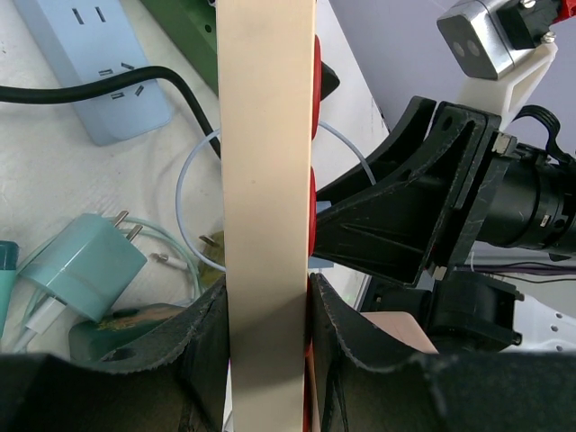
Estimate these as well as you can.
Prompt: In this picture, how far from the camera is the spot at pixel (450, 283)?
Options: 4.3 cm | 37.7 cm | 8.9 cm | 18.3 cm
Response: 37.7 cm

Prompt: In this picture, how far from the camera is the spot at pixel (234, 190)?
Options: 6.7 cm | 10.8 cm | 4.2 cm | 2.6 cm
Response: 10.8 cm

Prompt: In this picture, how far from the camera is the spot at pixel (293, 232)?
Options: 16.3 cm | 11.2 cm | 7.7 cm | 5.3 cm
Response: 11.2 cm

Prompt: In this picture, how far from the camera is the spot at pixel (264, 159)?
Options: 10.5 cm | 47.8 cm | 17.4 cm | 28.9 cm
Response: 10.5 cm

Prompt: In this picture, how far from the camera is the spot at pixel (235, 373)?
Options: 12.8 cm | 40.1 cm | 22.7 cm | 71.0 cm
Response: 12.8 cm

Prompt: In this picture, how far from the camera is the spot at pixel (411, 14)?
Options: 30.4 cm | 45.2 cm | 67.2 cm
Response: 45.2 cm

